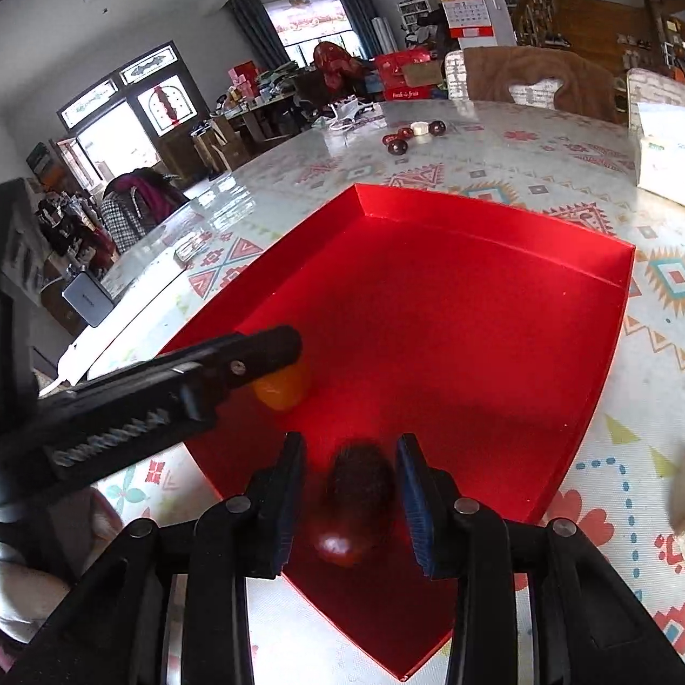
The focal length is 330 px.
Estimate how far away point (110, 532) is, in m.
0.092
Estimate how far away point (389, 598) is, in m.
0.107
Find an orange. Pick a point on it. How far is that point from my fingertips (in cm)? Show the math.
Where the fingertips would meet: at (351, 446), depth ≈ 12.9 cm
Orange: at (282, 388), depth ≈ 16.7 cm
Forward = object depth - fingertip depth = 16.7 - 12.9 = 3.8 cm
Right of the fingertips ≈ -3.5 cm
Down from the fingertips ≈ -2.0 cm
Distance = √(forward² + right² + down²) = √(3.8² + (-3.5)² + (-2.0)²) = 5.5 cm
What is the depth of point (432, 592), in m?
0.104
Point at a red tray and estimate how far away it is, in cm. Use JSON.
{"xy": [462, 322], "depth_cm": 18.1}
